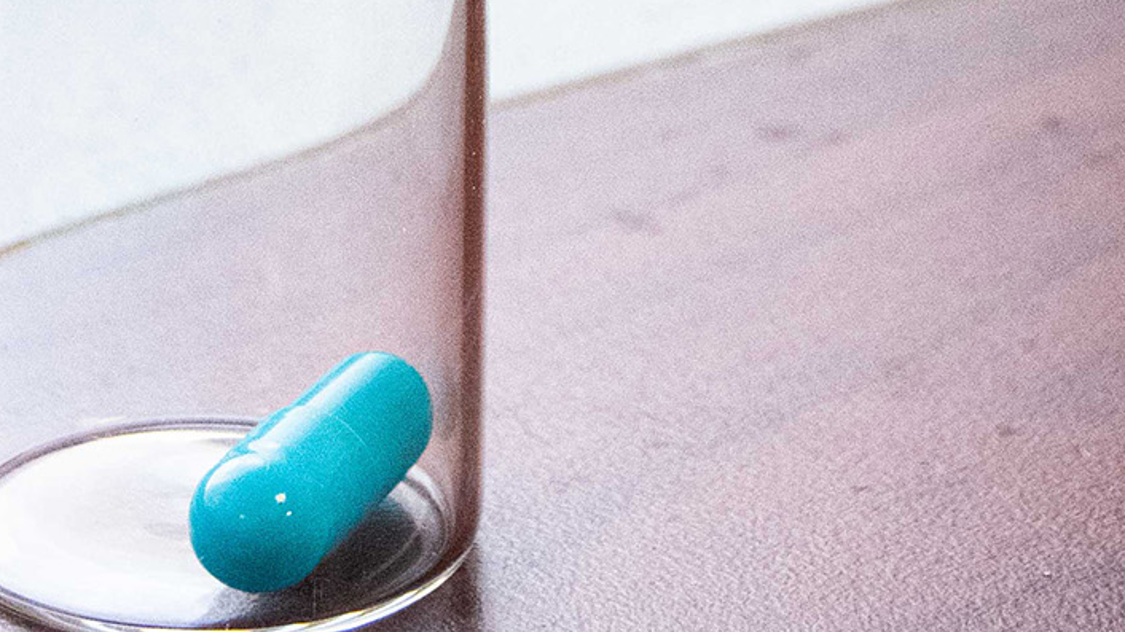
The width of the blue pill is 0.007 m.
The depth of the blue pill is 0.211 m.
